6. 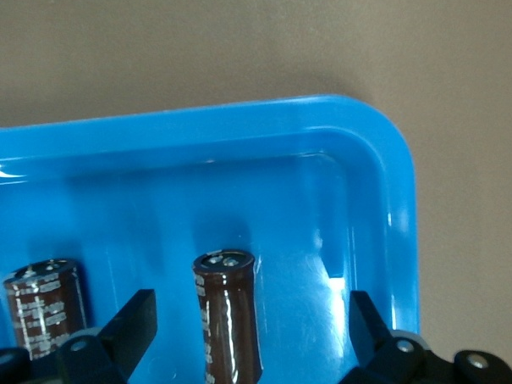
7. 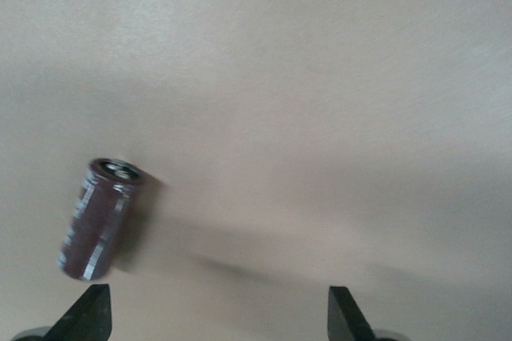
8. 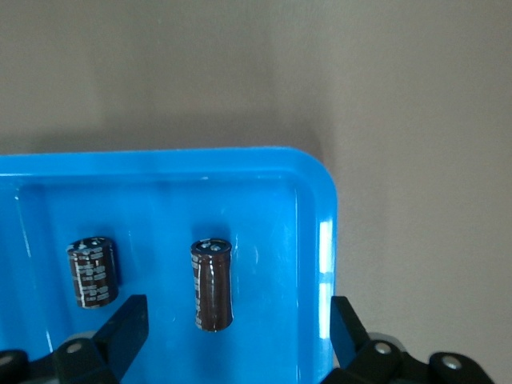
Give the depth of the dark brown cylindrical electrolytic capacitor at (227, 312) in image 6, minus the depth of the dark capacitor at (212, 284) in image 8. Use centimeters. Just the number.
-6.7
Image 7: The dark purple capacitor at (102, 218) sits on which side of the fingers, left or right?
left
